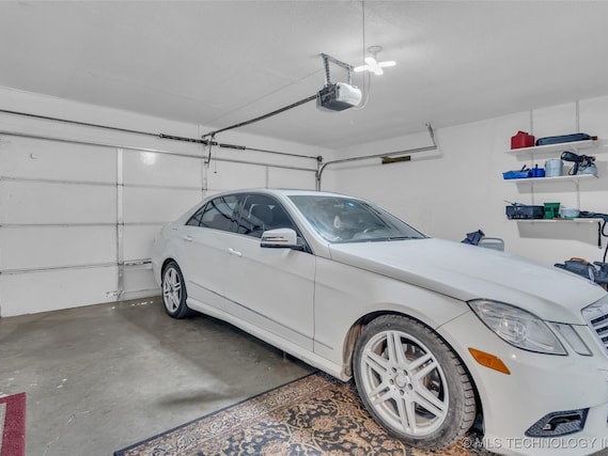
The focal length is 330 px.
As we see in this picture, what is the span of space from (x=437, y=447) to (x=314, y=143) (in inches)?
243

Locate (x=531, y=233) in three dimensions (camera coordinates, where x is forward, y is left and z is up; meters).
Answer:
(4.66, -3.35, -0.08)

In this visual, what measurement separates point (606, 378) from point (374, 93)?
11.7 ft

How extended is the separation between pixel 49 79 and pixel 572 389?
16.6 feet

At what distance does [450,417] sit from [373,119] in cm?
449

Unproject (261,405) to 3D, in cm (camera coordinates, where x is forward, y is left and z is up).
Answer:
(201, 26, -109)

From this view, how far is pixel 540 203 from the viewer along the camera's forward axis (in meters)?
4.59

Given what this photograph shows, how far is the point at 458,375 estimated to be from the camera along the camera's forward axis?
140 centimetres

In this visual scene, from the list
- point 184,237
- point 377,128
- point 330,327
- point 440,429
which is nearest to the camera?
point 440,429

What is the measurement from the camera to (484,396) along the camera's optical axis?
4.38 feet

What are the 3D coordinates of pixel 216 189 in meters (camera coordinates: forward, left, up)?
(5.73, 1.51, 0.67)

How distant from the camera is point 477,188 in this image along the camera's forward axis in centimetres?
522

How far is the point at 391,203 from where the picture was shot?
6386mm

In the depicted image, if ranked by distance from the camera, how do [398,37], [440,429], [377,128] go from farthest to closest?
[377,128] → [398,37] → [440,429]

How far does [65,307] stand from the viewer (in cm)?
434

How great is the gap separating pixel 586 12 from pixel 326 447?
3372mm

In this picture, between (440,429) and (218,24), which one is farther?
(218,24)

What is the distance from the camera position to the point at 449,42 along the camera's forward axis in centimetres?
274

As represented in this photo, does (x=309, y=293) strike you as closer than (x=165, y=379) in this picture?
Yes

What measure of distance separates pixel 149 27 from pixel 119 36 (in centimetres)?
34

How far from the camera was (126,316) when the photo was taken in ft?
12.9

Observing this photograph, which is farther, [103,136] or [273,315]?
[103,136]

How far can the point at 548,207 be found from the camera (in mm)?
4278
